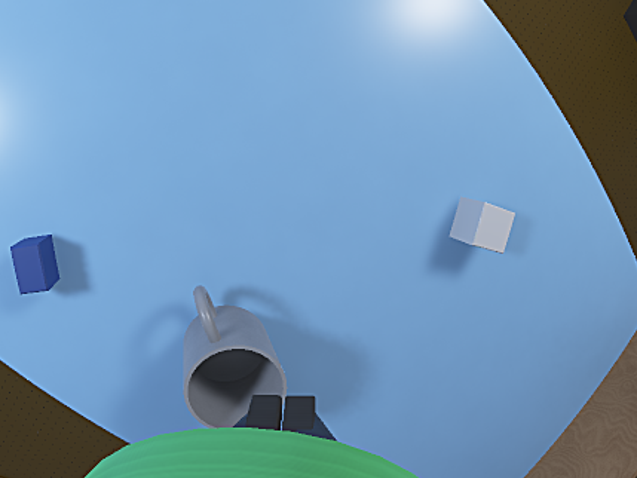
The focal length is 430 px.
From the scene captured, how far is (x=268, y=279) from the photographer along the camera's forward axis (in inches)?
15.27

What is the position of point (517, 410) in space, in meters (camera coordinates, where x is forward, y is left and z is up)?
(0.532, -0.282, -0.239)

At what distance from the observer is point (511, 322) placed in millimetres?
488

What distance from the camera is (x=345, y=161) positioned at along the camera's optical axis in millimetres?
385

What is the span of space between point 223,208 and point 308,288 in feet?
0.36

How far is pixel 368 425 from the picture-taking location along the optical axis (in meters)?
0.46

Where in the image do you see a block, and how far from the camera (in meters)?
[34,264], 0.290 meters

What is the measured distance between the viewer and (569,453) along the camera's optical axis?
21.69 inches

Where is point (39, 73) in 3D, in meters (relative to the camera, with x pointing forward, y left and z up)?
(0.292, 0.233, 0.142)

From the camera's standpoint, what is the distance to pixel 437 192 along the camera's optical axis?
0.42 meters

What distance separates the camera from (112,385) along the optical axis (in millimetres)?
364

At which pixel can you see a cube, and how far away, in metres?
(481,224), 0.391 metres

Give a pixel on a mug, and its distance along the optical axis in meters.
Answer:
[227, 370], 0.391 meters

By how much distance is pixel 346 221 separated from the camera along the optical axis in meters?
0.40
